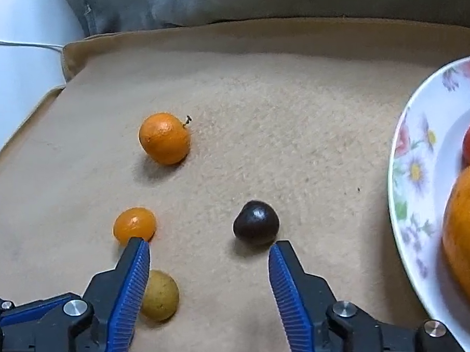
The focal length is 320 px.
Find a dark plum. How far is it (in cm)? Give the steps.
Pixel: (255, 222)
Edge pixels: (245, 244), (270, 206)
Size in pixels = √((270 − 245)² + (244 − 206)²) = 45 px
Physical size ≈ 2.3 cm
Depth = focal length × physical size ÷ size in pixels = 320 × 2.3 ÷ 45 = 16.4 cm
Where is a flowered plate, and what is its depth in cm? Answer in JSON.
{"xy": [418, 171], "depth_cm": 12.6}
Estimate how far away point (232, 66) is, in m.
0.263
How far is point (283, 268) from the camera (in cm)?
10.3
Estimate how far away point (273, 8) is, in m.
0.237
